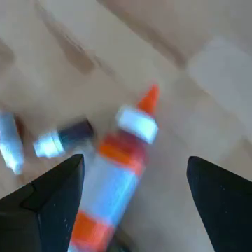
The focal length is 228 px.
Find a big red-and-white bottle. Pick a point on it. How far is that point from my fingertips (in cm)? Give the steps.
Where the fingertips would meet: at (140, 167), depth ≈ 11.0 cm
Big red-and-white bottle: at (113, 178), depth ≈ 14.6 cm
Forward = object depth - fingertip depth = 14.6 - 11.0 = 3.6 cm
Right of the fingertips ≈ -1.4 cm
Down from the fingertips ≈ 1.3 cm
Total distance = √(forward² + right² + down²) = √(3.6² + (-1.4)² + 1.3²) = 4.1 cm
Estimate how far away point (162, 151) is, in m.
0.18
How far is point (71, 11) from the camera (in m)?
0.21
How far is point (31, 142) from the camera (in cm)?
19.4
